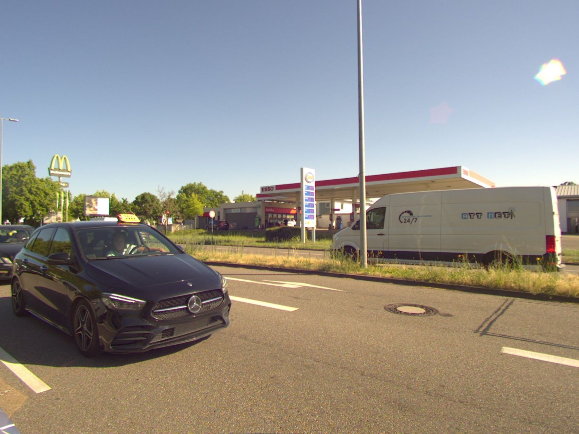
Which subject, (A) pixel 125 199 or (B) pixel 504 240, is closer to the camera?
(B) pixel 504 240

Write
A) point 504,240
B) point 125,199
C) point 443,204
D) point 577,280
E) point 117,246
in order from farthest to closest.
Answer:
point 125,199 > point 443,204 > point 504,240 > point 577,280 > point 117,246

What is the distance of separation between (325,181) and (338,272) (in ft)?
101

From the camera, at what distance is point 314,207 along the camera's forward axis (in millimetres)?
32592

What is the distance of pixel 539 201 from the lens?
9653mm

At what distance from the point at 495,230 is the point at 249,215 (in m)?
47.9

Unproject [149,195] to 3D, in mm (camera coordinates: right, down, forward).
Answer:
(-28255, -4253, 71201)

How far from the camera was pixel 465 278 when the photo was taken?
811cm

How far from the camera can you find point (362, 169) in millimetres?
9951

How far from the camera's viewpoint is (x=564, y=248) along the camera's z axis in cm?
924

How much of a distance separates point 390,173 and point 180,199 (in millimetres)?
52785

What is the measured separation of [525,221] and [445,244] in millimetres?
1982

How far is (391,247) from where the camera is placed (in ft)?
38.7

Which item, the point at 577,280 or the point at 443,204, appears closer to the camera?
the point at 577,280

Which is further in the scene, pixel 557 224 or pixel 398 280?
pixel 557 224

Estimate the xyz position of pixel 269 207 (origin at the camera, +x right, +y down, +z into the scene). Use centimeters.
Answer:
(-322, -138, 5586)

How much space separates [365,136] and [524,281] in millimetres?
5012

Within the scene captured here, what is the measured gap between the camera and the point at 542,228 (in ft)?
31.2

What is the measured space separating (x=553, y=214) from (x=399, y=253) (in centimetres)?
396

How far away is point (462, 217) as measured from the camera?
419 inches

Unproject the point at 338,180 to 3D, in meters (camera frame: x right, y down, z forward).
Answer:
(5.18, -3.81, 38.88)

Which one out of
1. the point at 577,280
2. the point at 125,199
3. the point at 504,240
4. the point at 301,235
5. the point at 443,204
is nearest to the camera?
the point at 577,280

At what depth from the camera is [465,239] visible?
10515mm
